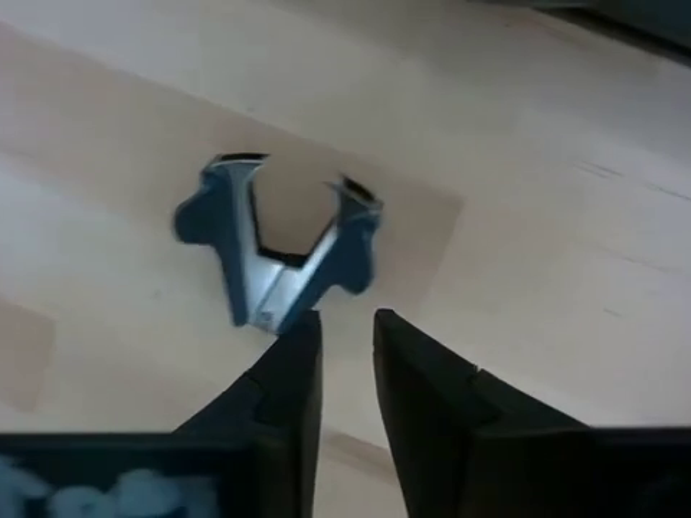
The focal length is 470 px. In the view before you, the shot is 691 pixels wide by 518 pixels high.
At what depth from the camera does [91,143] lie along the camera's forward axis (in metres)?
0.141

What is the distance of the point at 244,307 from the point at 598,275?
0.106m

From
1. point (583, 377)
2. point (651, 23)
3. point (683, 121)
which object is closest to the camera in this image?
point (651, 23)

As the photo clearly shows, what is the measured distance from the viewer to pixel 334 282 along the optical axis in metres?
0.137

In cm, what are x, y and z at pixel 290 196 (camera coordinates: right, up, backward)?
(-1.7, 1.9, -14.2)

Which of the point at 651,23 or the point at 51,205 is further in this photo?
the point at 51,205

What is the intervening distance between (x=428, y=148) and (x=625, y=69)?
0.055 m

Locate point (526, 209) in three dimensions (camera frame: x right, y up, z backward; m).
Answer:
(0.052, 0.014, -0.140)

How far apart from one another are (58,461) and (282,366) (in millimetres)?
46

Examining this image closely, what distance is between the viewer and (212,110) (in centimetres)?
13.7

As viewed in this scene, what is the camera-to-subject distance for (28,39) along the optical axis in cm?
13.5

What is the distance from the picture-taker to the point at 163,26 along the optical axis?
13.1cm

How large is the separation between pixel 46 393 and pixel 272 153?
12.4 centimetres

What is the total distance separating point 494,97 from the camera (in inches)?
5.21

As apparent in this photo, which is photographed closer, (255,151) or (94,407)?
(255,151)

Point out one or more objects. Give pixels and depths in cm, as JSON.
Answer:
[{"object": "dark remover", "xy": [278, 259], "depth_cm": 13.5}]

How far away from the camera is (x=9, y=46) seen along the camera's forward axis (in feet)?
0.445

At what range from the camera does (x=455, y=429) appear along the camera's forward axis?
0.063 m
